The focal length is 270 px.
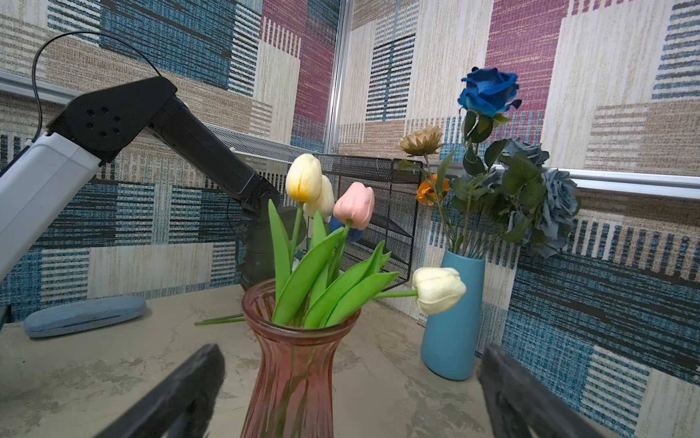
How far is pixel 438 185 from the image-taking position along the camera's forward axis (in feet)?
1.787

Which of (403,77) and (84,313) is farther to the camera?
(403,77)

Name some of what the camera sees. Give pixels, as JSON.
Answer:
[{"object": "ribbed pink glass vase", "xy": [291, 380]}]

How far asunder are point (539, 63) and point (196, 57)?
2.564 feet

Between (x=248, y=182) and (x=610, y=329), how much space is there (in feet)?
2.230

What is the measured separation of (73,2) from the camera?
0.505m

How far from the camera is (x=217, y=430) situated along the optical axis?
346mm

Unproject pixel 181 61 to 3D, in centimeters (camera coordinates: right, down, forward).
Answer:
(-41.0, -35.9, 63.7)

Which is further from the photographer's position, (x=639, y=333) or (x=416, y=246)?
(x=416, y=246)

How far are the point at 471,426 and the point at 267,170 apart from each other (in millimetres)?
754

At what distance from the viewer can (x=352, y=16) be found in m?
0.901

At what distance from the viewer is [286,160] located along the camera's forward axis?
0.845m

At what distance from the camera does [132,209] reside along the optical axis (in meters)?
0.631

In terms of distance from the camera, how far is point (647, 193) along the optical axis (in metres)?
0.398

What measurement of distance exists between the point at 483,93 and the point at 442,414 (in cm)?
43.6

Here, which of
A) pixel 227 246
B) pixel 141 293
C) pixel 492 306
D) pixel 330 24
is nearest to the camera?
pixel 492 306

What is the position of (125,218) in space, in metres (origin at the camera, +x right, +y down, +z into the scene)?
(-0.527, -0.001, 0.626)

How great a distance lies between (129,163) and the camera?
612 mm
